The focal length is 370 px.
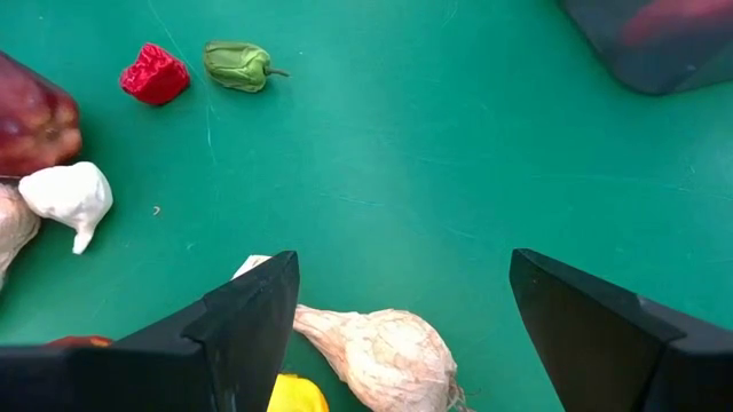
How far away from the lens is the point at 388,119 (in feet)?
0.732

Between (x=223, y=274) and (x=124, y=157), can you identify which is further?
(x=124, y=157)

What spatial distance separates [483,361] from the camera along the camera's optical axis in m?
0.171

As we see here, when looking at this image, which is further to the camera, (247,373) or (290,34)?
(290,34)

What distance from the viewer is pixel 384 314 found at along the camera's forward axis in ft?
0.492

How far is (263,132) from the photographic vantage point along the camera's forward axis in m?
0.218

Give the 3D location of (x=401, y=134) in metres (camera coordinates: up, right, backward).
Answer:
(0.043, 0.021, -0.219)

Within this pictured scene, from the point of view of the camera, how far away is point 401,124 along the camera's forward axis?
8.73 inches

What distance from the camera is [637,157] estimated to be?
0.216 metres

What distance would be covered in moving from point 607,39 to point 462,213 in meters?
0.152

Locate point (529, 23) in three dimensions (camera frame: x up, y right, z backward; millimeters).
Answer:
(129, 114, -258)

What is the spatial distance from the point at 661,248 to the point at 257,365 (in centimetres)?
21.3

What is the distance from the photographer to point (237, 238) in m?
0.192

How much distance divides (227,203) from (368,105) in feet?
0.328

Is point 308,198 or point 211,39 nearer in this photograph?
point 308,198

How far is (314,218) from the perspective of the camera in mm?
197
